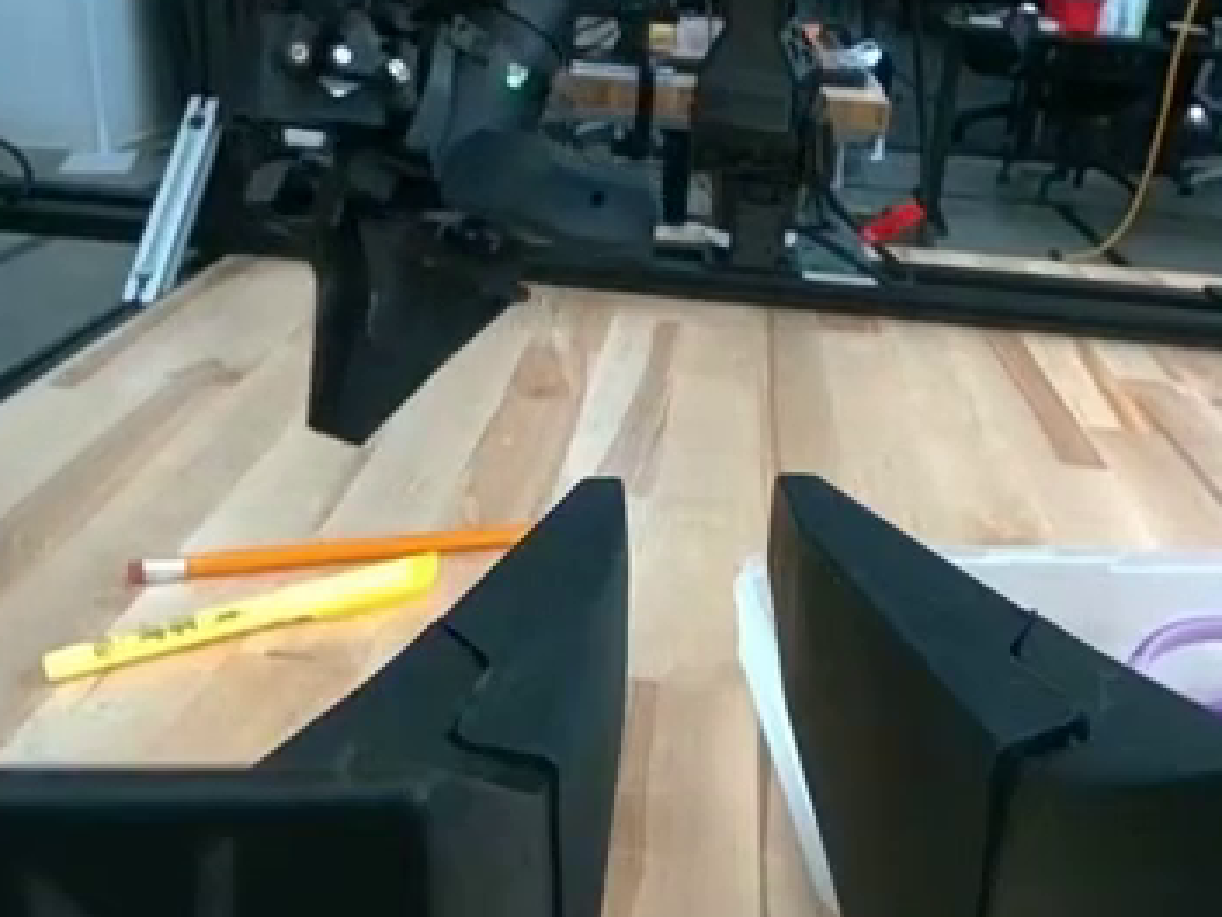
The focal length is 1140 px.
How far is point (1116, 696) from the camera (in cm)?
6.6
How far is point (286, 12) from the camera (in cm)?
34.2
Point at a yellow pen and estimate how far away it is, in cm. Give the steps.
Location: (369, 588)
Edge pixels: (41, 666), (437, 571)
Size in the image = √((437 - 41)² + (666 - 571)²) = 407 px
True size ≈ 13.4 cm
Distance = focal length × true size / size in the image = 1140 × 13.4 / 407 = 37.5 cm
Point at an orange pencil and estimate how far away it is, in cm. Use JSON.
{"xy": [241, 560], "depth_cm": 42.4}
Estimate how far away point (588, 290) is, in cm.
77.1
